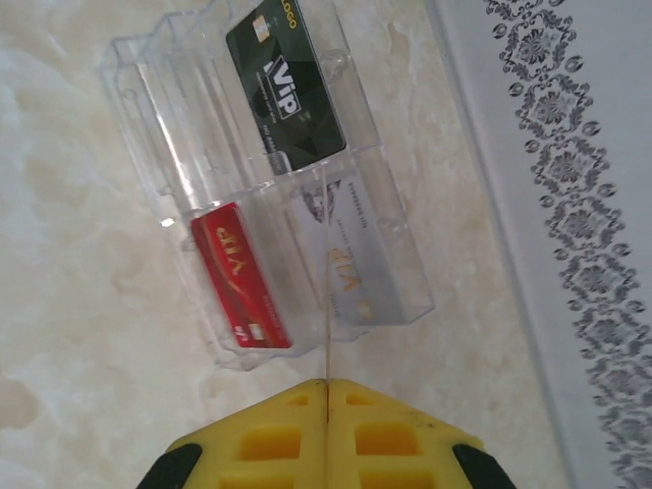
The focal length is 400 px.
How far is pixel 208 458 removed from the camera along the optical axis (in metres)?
0.060

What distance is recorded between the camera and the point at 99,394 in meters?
0.220

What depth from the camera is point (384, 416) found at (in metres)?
0.072

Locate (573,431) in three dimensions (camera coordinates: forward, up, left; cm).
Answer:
(47.3, -21.8, -29.5)

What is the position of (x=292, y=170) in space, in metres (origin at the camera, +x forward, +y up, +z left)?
(0.235, 0.046, 0.019)

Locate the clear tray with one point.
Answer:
[143,92]

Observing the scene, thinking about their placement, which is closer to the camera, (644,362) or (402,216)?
(402,216)

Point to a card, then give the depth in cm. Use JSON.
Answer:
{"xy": [355, 265], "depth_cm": 24.3}

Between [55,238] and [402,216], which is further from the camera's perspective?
[402,216]

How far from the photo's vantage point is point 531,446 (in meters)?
0.439

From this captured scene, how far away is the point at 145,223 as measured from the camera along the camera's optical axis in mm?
240

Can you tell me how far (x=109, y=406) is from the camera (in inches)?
8.72

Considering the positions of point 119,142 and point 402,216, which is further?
point 402,216

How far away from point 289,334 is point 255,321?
2.7 centimetres

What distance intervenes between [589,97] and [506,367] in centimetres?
27.5

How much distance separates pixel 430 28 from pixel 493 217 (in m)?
0.206

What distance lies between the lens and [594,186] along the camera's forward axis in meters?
0.379

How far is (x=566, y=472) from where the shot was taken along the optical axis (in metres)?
0.475

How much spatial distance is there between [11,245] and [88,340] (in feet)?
0.206
